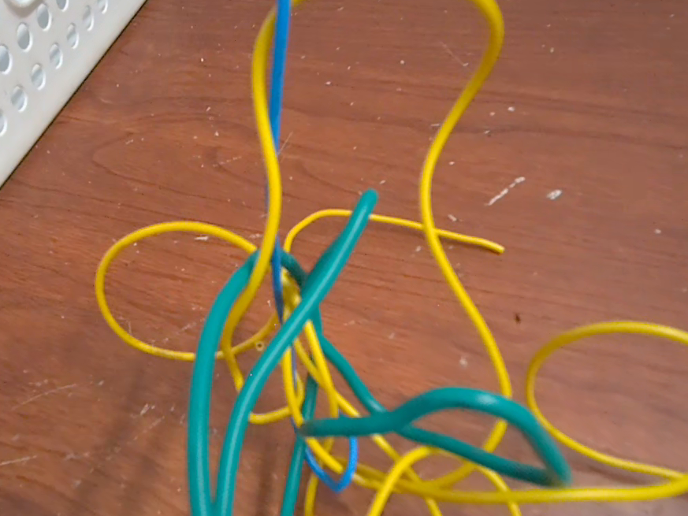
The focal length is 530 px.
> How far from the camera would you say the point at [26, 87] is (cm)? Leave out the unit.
19.1
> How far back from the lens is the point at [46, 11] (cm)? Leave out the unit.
19.7
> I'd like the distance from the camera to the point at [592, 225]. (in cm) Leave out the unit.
19.3
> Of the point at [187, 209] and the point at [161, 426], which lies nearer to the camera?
point at [161, 426]
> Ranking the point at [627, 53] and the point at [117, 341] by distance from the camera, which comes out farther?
point at [627, 53]
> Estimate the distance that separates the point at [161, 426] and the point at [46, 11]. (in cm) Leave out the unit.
16.3
